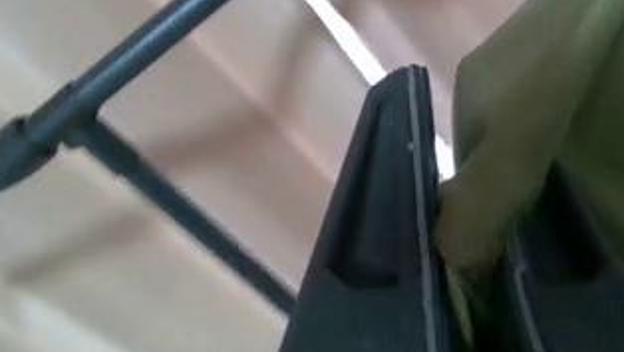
Which is the closer of the two, pixel <112, 158> or pixel <124, 34>?
pixel <112, 158>

Which is the closer of the two, pixel <16, 4> or pixel <312, 146>?
pixel <16, 4>

Any idea how far pixel <124, 34> is from pixel <26, 305>? (Unit: centimeters)
about 27.3 cm

What's the range from the camera to pixel <26, 305>? (Unit: centimeters)
about 65.1 cm

What's the spatial distance between pixel <163, 80> and pixel <466, 12>? (Unit: centimeters)
about 29.0 cm

i need the depth for pixel <163, 80>
(Unit: centimeters)
about 58.4 cm

Need depth of pixel <466, 12> from the camera. (Unit: centimeters)
about 61.8 cm

